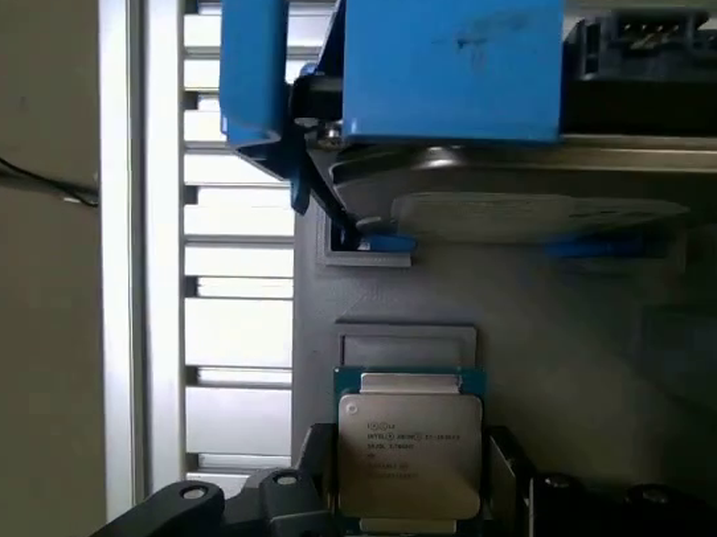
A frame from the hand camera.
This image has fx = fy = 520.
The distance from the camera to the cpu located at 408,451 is 134 mm.
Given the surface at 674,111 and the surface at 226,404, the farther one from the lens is the surface at 226,404.
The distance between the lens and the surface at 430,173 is 76 mm.
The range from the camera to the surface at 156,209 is 225 mm.
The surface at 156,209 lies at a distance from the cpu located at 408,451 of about 153 mm.
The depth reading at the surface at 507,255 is 209 mm.
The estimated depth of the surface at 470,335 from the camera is 200 mm.
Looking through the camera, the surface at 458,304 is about 210 mm away.
